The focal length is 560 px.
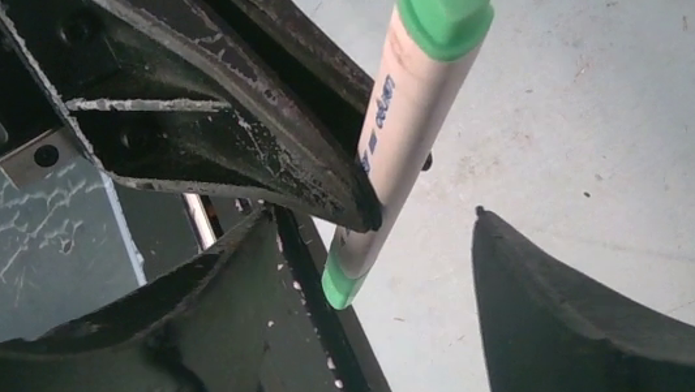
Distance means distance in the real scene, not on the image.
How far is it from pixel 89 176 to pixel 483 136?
32.1 centimetres

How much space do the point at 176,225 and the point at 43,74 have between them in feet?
0.992

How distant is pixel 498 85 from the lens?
0.316m

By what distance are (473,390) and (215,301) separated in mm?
267

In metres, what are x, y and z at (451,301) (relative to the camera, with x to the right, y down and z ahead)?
(0.061, 0.061, 0.331)

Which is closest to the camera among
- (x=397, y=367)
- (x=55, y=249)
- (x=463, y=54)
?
(x=463, y=54)

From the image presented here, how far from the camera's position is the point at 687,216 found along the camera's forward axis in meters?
0.273

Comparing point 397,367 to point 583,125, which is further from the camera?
point 397,367

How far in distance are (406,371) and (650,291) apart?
0.479 feet

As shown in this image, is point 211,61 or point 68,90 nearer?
point 211,61

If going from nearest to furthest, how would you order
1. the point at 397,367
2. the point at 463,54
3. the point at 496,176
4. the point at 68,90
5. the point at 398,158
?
1. the point at 463,54
2. the point at 398,158
3. the point at 68,90
4. the point at 496,176
5. the point at 397,367

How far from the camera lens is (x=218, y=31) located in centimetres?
10.6

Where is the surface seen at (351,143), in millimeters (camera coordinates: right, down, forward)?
(1, -10, 110)

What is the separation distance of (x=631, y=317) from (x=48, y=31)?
0.129 metres

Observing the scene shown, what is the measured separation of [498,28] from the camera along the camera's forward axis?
31.5 centimetres

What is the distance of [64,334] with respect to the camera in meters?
0.076

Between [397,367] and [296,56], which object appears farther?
[397,367]

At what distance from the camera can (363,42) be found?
355 millimetres

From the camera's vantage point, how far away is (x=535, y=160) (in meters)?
0.307

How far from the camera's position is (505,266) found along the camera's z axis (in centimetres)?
10.9

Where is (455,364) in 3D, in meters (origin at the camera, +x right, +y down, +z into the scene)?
(0.063, 0.097, 0.330)

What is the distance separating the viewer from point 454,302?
0.330m

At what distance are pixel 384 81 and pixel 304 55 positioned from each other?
0.107ft
